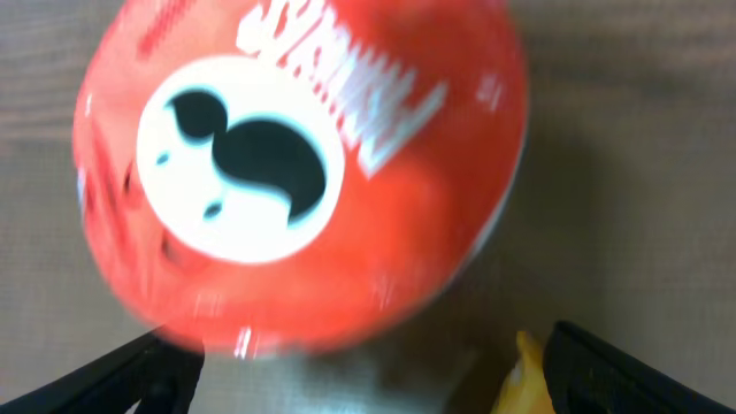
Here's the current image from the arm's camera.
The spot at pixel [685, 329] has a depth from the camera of 12.5 cm.
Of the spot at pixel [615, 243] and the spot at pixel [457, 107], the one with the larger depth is the spot at pixel [615, 243].
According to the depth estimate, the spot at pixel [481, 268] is 14.1 cm from the camera.
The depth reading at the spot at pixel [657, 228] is 13.3 cm.
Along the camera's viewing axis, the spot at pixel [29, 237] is 18.4 cm out.
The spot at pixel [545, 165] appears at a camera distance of 14.6 cm.
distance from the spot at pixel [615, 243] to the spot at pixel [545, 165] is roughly 3.8 cm
